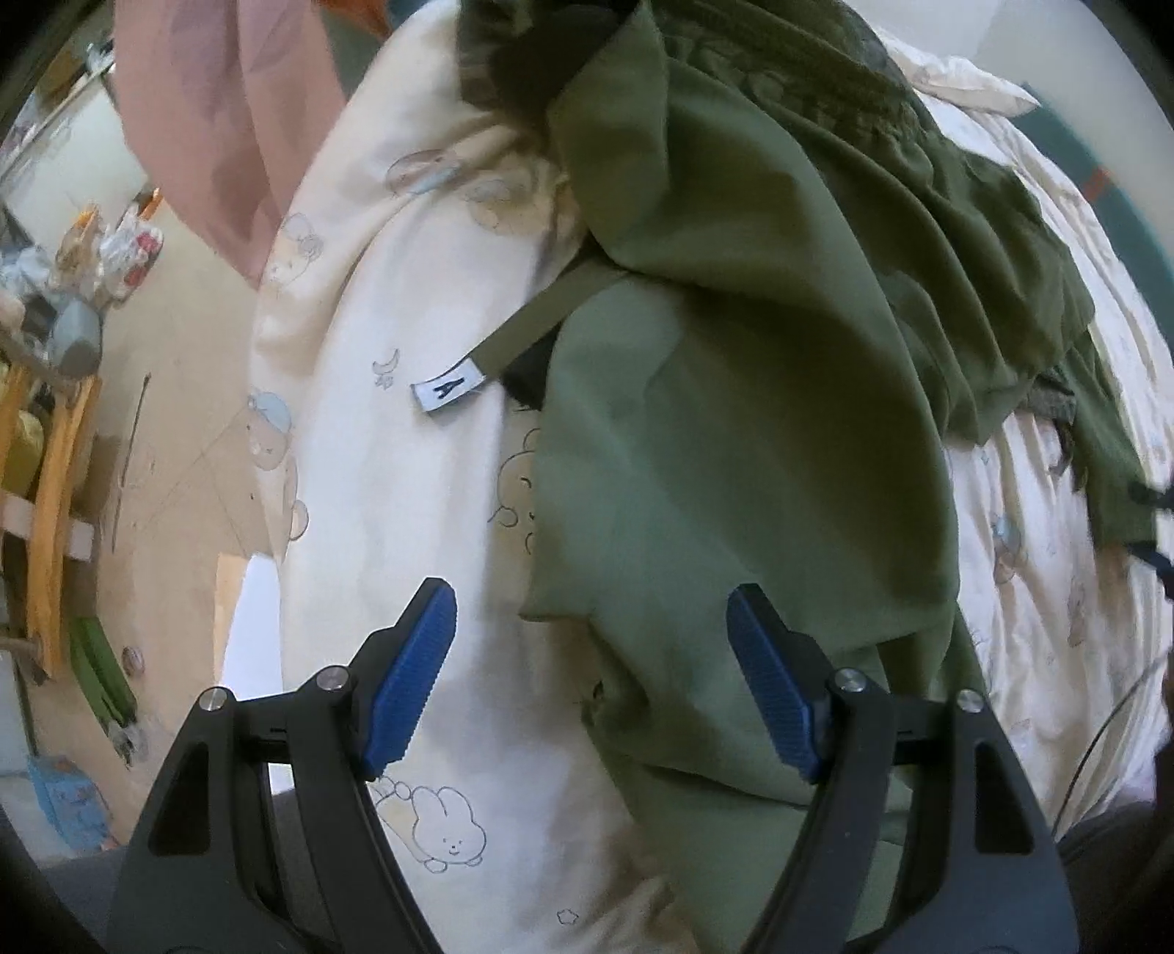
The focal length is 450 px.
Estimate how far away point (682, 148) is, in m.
0.157
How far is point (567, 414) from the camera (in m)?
0.157
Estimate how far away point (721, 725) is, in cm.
12.4
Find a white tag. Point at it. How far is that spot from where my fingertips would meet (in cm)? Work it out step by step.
Where the fingertips would meet: at (586, 588), depth ≈ 13.1 cm
White tag: at (438, 392), depth ≈ 18.4 cm
Forward = object depth − fingertip depth = 18.4 − 13.1 = 5.3 cm
Right of the fingertips ≈ -6.3 cm
Down from the fingertips ≈ -6.8 cm
Straight-line distance = √(forward² + right² + down²) = √(5.3² + (-6.3)² + (-6.8)²) = 10.7 cm
